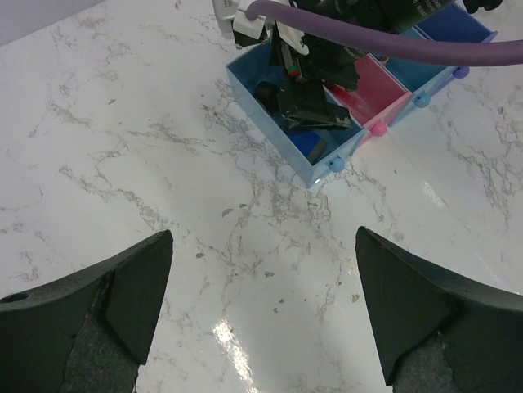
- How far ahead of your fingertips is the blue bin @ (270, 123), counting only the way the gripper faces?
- That'd be 9 inches.
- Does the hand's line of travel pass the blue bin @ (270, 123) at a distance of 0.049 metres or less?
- No.
